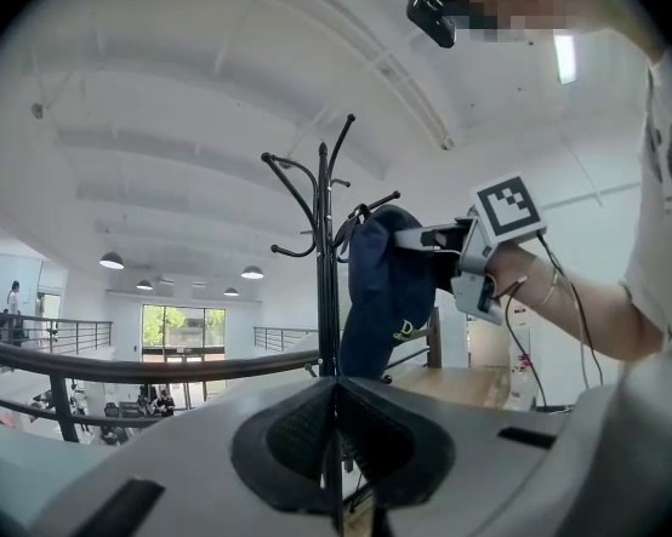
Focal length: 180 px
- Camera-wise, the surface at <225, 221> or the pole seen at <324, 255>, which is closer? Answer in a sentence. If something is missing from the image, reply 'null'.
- It looks like the pole seen at <324, 255> is nearer.
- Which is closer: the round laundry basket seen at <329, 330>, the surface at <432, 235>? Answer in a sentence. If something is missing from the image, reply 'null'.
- null
